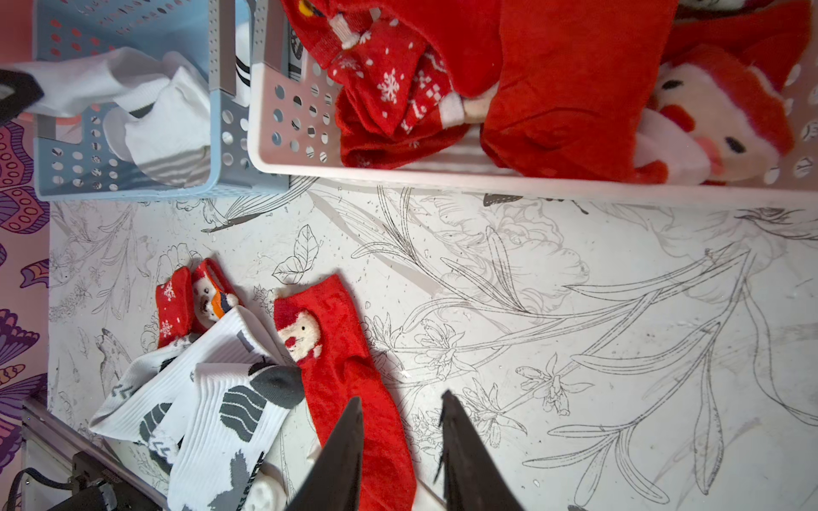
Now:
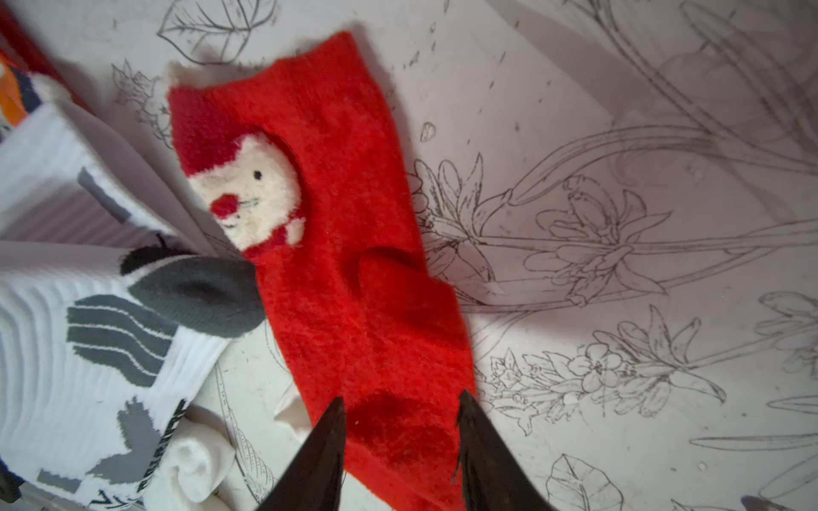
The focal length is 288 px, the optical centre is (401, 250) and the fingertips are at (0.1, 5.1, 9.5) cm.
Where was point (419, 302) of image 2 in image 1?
[370, 382]
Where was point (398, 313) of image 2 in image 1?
[361, 388]
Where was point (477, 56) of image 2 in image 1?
[380, 277]
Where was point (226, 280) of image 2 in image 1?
[289, 376]
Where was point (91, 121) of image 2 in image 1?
[245, 310]
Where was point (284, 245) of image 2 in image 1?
[312, 358]
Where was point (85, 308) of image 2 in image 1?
[231, 393]
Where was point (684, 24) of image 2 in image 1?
[443, 264]
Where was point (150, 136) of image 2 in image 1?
[264, 312]
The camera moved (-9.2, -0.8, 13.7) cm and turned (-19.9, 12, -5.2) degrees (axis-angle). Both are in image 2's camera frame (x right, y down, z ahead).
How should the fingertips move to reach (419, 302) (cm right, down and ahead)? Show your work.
Same point in image 1: (370, 382)
Lens distortion: small
With the camera's turn undone = (370, 382) rotated by (19.9, -12, 5.2) degrees = (305, 271)
Parallax in x = 305 - 419 = -114 px
Pixels from centre = 305 - 401 = -96 px
Depth = (focal length · move right - pixels from centre · move ahead) / parallax = (288 · (-9.2) - (-96) · 13.7) / (-114) = (-2649.6 - (-1315.2)) / (-114) = -1334.4 / (-114) = 11.7 cm
Right of the camera = (x - centre x) · depth / focal length = (419 - 401) · 11.7 / 288 = 0.7 cm
Down from the camera = (y - centre y) · depth / focal length = (302 - 250) · 11.7 / 288 = 2.1 cm
Offset = (right, down, depth) - fingertips = (0.7, 2.1, 11.7) - (0.1, 5.1, 9.5) = (0.6, -3.0, 2.2) cm
Would the fingertips close on that exact spot? no
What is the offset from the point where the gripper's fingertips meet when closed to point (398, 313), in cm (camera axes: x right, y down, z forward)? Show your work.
Same point in image 1: (361, 388)
Lens distortion: small
With the camera's turn undone = (361, 388) rotated by (19.9, -12, 5.2) degrees = (296, 276)
Parallax in x = 296 - 398 = -102 px
Pixels from centre = 296 - 401 = -105 px
Depth = (focal length · move right - pixels from centre · move ahead) / parallax = (288 · (-9.2) - (-105) · 13.7) / (-102) = (-2649.6 - (-1438.5)) / (-102) = -1211.1 / (-102) = 11.9 cm
Right of the camera ≈ -0.1 cm
Down from the camera ≈ 2.4 cm
Offset = (right, down, depth) - fingertips = (-0.1, 2.4, 11.9) - (0.1, 5.1, 9.5) = (-0.2, -2.7, 2.4) cm
Would the fingertips close on that exact spot? no
